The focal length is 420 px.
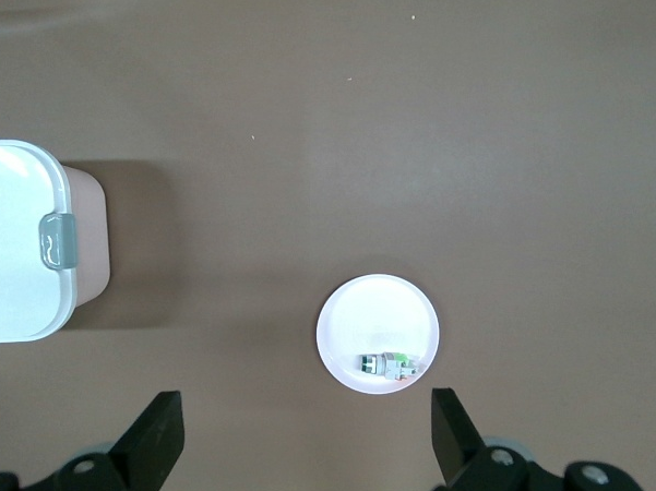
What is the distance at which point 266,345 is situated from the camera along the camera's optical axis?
65.3 centimetres

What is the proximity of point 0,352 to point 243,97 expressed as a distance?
54.8 centimetres

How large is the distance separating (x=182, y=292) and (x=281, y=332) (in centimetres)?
16.2

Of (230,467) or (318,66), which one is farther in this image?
(230,467)

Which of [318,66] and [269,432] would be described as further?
[269,432]

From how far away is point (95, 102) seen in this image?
2.059 feet

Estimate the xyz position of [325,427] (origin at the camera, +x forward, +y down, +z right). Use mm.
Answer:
(662, 285, -3)

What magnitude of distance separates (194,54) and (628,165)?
0.67 meters

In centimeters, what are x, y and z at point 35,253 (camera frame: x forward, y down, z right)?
(49.3, 0.9, -34.0)

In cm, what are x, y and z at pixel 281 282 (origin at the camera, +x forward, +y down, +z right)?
(64.5, 5.5, -7.1)

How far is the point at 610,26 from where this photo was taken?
23.73 inches

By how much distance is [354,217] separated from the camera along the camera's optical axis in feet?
2.08

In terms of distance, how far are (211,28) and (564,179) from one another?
569 millimetres

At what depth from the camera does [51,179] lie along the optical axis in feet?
1.60

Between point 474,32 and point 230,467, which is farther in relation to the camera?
point 230,467

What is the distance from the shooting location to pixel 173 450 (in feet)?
0.47

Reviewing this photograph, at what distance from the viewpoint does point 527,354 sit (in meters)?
0.65

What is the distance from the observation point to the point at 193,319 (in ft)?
2.14

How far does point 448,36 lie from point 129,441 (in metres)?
0.65

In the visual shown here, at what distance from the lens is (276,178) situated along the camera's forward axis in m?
0.63

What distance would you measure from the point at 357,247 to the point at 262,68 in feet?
0.98
